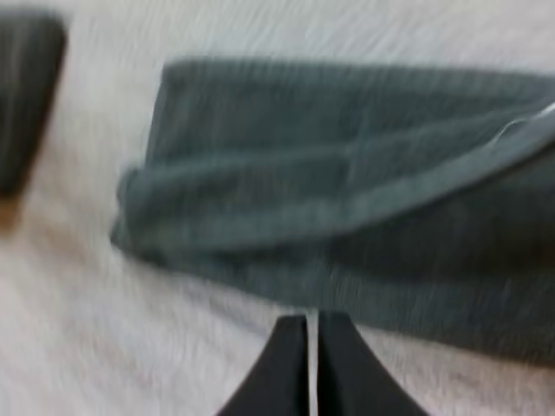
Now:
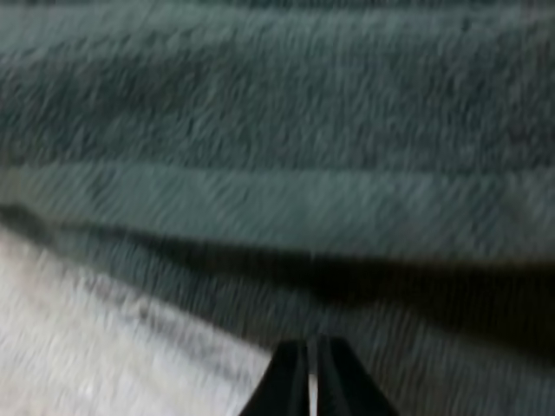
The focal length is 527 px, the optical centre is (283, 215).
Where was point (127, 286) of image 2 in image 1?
[198, 290]
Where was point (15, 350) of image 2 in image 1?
[132, 348]
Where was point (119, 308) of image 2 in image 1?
[194, 307]
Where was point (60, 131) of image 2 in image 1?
[172, 206]
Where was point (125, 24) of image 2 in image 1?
[206, 157]
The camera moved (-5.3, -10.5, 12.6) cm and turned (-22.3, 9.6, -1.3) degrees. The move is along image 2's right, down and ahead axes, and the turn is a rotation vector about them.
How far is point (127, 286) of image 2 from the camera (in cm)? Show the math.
In image 1: (198, 290)
Lens distortion: small
Corrected for the turn = (198, 290) rotated by (22.3, -9.6, 1.3) degrees = (100, 77)
Shift in y = 77 - 286 = -209 px
Pixels from centre = 77 - 215 = -138 px
Depth = (focal length * move down - pixels from centre * move ahead) / shift = (527 * (-10.5) - (-138) * 12.6) / (-209) = (-5533.5 - (-1738.8)) / (-209) = -3794.7 / (-209) = 18.2 cm
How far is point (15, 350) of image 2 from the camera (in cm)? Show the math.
In image 1: (132, 348)
Lens distortion: small
Corrected for the turn = (132, 348) rotated by (22.3, -9.6, 1.3) degrees = (33, 136)
Shift in y = 136 - 350 = -214 px
Pixels from centre = 136 - 215 = -79 px
Depth = (focal length * move down - pixels from centre * move ahead) / shift = (527 * (-10.5) - (-79) * 12.6) / (-214) = (-5533.5 - (-995.4)) / (-214) = -4538.1 / (-214) = 21.2 cm
